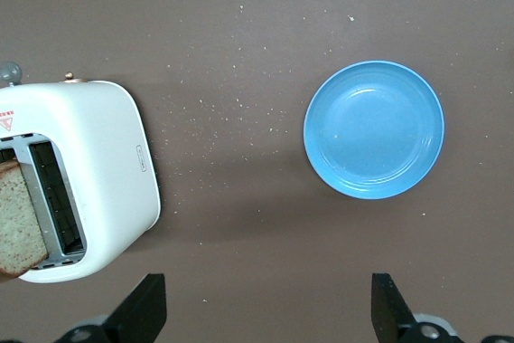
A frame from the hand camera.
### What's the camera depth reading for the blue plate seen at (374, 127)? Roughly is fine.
20 inches

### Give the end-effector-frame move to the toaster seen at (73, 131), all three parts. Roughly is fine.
left by 9 inches, up by 2 inches, forward by 8 inches

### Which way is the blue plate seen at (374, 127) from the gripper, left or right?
right

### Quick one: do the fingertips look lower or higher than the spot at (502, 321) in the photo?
higher

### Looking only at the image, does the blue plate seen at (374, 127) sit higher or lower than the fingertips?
higher

